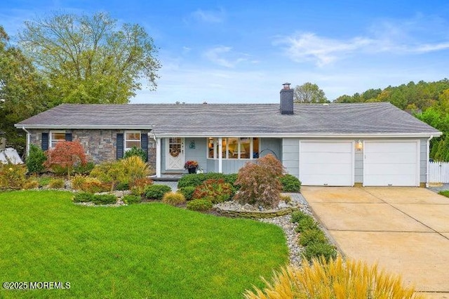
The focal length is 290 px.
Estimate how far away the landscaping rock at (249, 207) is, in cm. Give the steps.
Edge pixels: (243, 205), (256, 209)
Actual span ≈ 38.7 cm
Span in pixels = √((256 - 243)² + (209 - 205)²) = 14 px
Depth = focal length · actual span / span in pixels = 290 · 38.7 / 14 = 801.6 cm
